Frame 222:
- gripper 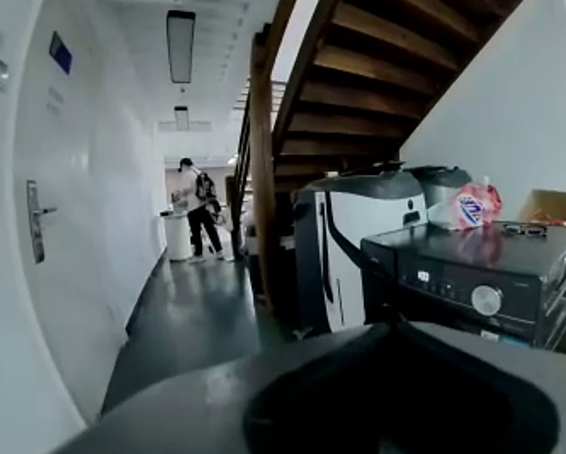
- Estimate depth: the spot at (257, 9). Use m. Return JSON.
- {"result_m": 1.62}
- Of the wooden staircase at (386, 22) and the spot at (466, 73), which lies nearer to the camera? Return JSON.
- {"result": "wooden staircase at (386, 22)"}
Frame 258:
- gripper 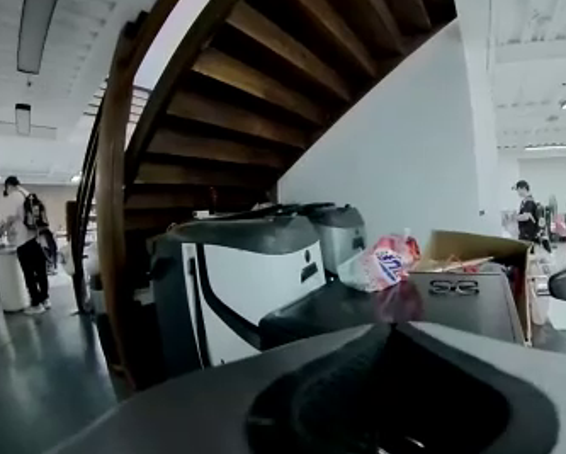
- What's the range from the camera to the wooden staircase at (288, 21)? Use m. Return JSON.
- {"result_m": 1.17}
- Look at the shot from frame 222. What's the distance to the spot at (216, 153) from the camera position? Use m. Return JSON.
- {"result_m": 5.31}
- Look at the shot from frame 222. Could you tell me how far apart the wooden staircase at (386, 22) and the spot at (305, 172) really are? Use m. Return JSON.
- {"result_m": 1.42}
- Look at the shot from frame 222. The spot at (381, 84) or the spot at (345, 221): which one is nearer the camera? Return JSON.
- {"result": "spot at (345, 221)"}
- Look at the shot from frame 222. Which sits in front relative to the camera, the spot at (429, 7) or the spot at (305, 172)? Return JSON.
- {"result": "spot at (429, 7)"}
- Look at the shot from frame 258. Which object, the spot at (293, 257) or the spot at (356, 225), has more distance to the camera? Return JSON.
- {"result": "spot at (356, 225)"}
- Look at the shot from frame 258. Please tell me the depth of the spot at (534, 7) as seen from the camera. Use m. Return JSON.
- {"result_m": 0.86}
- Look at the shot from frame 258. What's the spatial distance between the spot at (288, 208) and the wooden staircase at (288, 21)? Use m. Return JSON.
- {"result_m": 1.00}
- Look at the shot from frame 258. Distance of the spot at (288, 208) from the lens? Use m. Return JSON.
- {"result_m": 1.08}
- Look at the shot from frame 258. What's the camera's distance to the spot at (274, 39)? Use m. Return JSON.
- {"result_m": 1.19}
